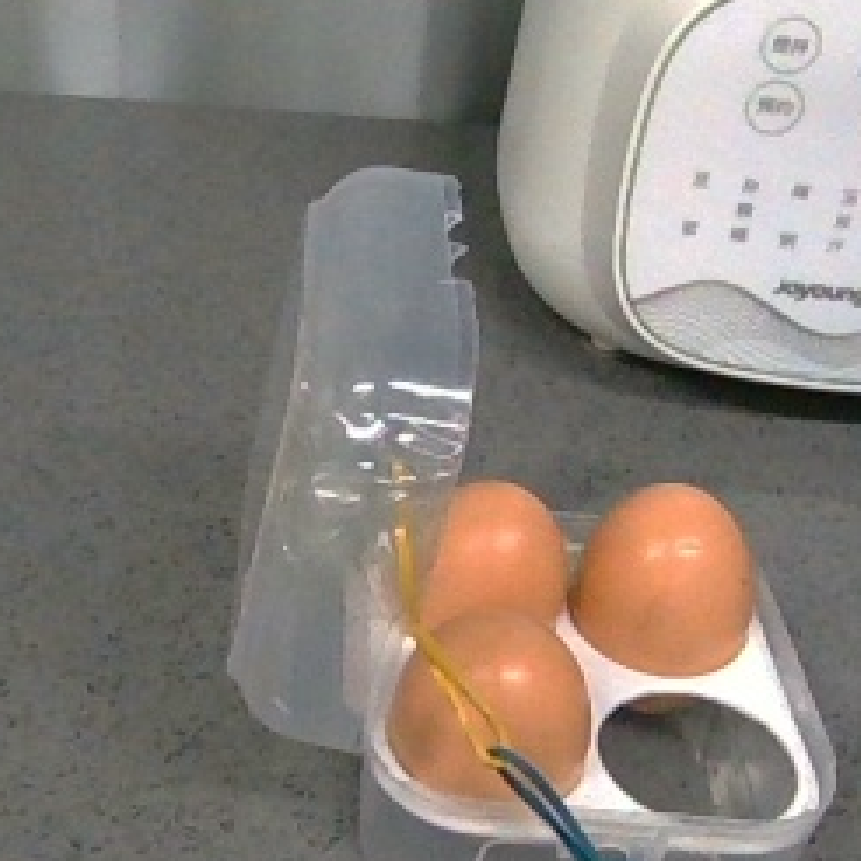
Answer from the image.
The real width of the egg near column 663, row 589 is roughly 4.0 centimetres.
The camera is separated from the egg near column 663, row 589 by 31.5 centimetres.
